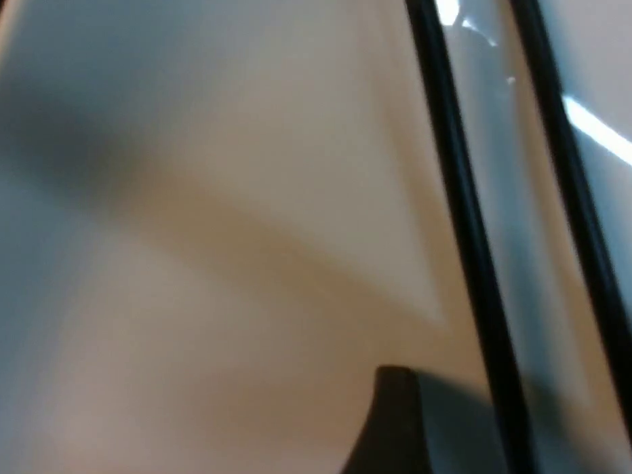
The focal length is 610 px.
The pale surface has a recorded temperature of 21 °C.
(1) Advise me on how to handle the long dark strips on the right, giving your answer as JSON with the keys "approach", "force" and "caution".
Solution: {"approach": "move in slowly and check whether the strips are loose or fixed before gripping", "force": "light", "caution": "avoid scraping the pale surface around them"}
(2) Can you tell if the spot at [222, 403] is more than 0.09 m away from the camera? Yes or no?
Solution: Yes.
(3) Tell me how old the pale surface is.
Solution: I can't tell the surface's age from the photo.
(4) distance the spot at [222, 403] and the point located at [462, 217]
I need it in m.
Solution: The segment joining the spot at [222, 403] and the point located at [462, 217] has a length of 0.057 m.
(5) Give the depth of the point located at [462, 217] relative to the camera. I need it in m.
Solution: In this image, the depth of the point located at [462, 217] is roughly 0.110 m.
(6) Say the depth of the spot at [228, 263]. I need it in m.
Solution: Measured from the camera, the spot at [228, 263] is 0.112 m away.
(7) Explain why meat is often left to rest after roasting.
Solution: Resting helps the meat keep more of its juices when it is carved.
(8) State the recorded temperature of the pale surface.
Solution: 21 °C
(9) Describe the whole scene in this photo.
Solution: This is a blurry close-up of a pale, smooth surface with beige and bluish-grey tones and soft shadows. Two long, dark, narrow strips or rods run diagonally down the right side, with bright glints of light near them. A dark shape with a rounded tip pokes up from the bottom edge and may be part of the gripper.
